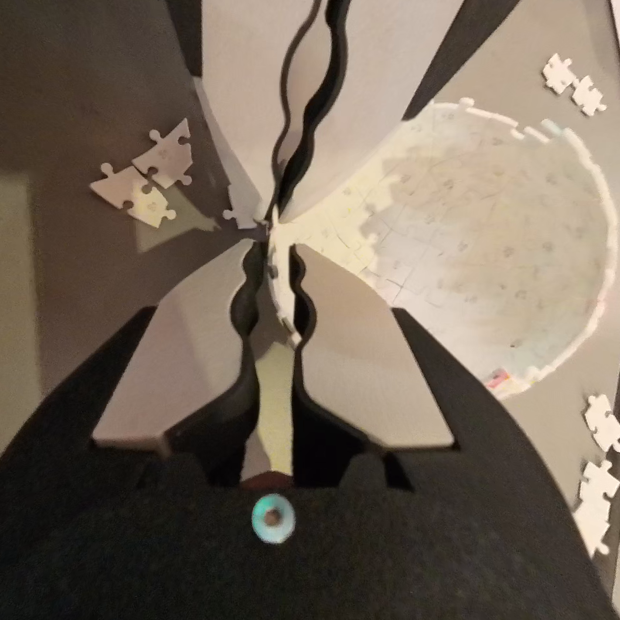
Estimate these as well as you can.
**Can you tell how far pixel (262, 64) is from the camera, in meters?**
0.08 meters

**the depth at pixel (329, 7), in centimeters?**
9 centimeters

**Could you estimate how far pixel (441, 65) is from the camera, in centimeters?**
9 centimeters

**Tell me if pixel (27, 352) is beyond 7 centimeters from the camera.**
yes

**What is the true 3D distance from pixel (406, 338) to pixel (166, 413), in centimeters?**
6 centimeters

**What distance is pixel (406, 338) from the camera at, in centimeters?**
9 centimeters

